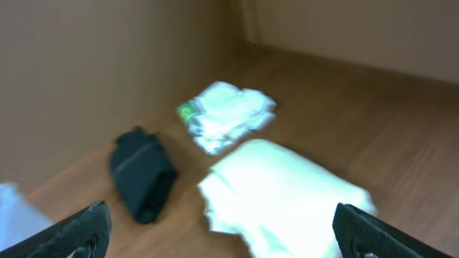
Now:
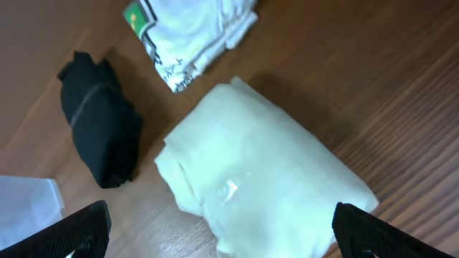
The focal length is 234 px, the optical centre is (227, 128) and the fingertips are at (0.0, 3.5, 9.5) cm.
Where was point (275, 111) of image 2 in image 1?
[294, 153]
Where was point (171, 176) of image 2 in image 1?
[213, 194]
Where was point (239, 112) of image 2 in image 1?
[271, 149]
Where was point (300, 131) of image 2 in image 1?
[312, 163]
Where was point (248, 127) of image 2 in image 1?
[277, 159]
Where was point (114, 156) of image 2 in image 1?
[155, 191]
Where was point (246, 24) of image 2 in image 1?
[266, 117]
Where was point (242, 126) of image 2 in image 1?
[274, 156]
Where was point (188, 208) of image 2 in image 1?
[224, 222]
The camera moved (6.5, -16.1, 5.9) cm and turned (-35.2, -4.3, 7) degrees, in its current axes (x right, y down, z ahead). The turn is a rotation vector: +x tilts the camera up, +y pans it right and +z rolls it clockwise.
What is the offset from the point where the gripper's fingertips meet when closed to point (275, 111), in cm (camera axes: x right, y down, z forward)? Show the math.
Same point in image 1: (294, 153)
Lens distortion: small
Corrected for the turn = (294, 153) rotated by (35.2, 4.3, -7) degrees = (319, -16)
Parallax in y = -16 - 111 = -127 px
Pixels from centre = -16 - 128 = -144 px
Depth = (focal length · move down - pixels from centre · move ahead) / parallax = (234 · (-16.1) - (-144) · 5.9) / (-127) = (-3767.4 - (-849.6)) / (-127) = -2917.8 / (-127) = 23.0 cm
Right of the camera = (x - centre x) · depth / focal length = (275 - 227) · 23.0 / 234 = 4.7 cm
Down from the camera = (y - centre y) · depth / focal length = (111 - 128) · 23.0 / 234 = -1.7 cm
From the fingertips = (right, down, depth) - fingertips = (4.7, -1.7, 23.0) - (0.0, 3.5, 9.5) = (4.7, -5.2, 13.5) cm
Between the fingers? no
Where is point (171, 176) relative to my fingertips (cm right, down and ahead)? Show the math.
Same point in image 1: (213, 194)
Lens distortion: small
Corrected for the turn = (213, 194) rotated by (35.2, 4.3, -7) degrees = (230, 46)
Parallax in y = 46 - 176 = -130 px
Pixels from centre = 46 - 128 = -82 px
Depth = (focal length · move down - pixels from centre · move ahead) / parallax = (234 · (-16.1) - (-82) · 5.9) / (-130) = (-3767.4 - (-483.8)) / (-130) = -3283.6 / (-130) = 25.3 cm
Right of the camera = (x - centre x) · depth / focal length = (171 - 227) · 25.3 / 234 = -6.1 cm
Down from the camera = (y - centre y) · depth / focal length = (176 - 128) · 25.3 / 234 = 5.2 cm
From the fingertips = (right, down, depth) - fingertips = (-6.1, 5.2, 25.3) - (0.0, 3.5, 9.5) = (-6.1, 1.7, 15.8) cm
Between the fingers? no
